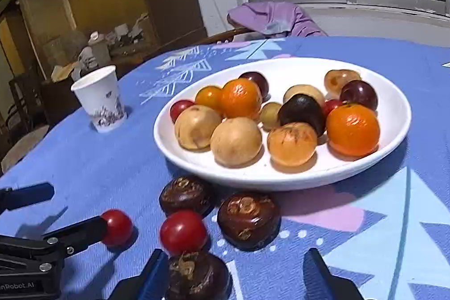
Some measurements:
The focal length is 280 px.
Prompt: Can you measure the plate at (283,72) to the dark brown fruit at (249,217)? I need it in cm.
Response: 24.9cm

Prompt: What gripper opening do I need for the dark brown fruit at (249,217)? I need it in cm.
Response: 4.1cm

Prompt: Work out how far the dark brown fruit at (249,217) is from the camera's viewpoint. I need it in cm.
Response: 17.4cm

